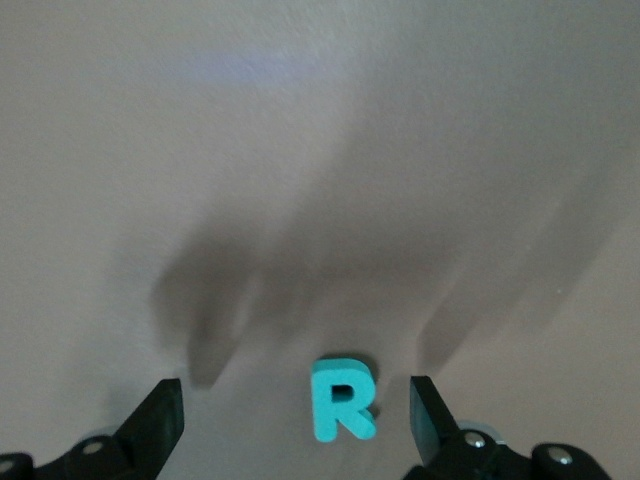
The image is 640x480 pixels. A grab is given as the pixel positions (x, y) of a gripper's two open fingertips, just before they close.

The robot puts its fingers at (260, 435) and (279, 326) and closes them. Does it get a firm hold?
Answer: No

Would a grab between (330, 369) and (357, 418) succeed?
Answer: No

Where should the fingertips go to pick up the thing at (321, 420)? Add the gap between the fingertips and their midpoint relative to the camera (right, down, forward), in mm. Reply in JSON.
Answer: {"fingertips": [[287, 397], [399, 392]], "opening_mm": 47, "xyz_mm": [9, 64, 161]}

